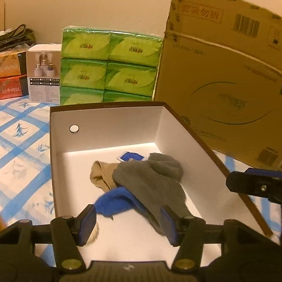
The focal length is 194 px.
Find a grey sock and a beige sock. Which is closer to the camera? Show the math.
Grey sock: at (150, 179), depth ≈ 30.1 cm
Beige sock: at (101, 174), depth ≈ 35.6 cm
Compare the depths: 30.1 < 35.6
Closer to the camera: grey sock
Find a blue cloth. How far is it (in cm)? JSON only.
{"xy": [113, 202], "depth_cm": 31.6}
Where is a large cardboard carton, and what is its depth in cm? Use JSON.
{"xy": [238, 75], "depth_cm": 35.3}
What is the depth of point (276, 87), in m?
0.32
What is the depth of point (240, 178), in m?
0.15
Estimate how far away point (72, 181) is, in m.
0.36
